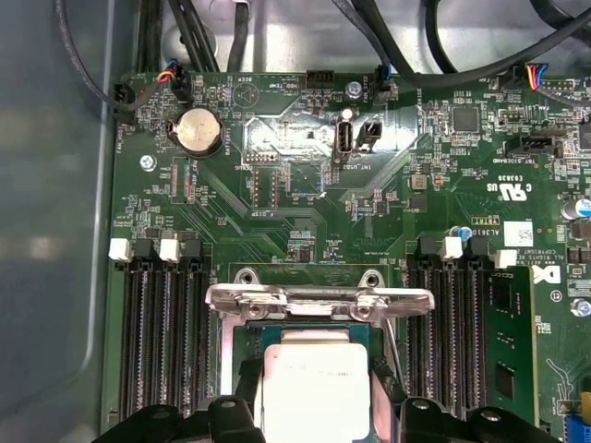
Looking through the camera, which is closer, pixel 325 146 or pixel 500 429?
pixel 500 429

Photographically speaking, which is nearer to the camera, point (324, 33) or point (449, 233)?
point (449, 233)

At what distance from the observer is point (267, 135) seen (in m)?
0.170

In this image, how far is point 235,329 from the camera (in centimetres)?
16.0

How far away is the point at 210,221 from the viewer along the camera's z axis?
166mm

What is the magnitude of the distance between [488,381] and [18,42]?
8.35 inches

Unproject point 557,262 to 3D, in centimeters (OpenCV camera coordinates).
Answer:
(11.9, 1.7, 16.4)

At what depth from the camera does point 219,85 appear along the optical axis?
0.565 feet

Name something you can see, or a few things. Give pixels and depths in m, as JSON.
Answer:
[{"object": "cpu cover", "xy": [319, 299], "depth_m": 0.153}]

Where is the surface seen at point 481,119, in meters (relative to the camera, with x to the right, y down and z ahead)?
(0.088, -0.049, 0.170)

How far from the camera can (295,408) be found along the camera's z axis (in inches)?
5.68

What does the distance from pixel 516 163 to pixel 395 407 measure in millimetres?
124

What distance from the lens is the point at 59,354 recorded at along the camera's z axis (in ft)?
0.445

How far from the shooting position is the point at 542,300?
0.162 m

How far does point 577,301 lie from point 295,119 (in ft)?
0.495

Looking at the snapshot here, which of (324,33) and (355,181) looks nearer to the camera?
(355,181)

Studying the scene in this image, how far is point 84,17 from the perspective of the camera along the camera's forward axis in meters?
0.148

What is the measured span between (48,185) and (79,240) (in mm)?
28
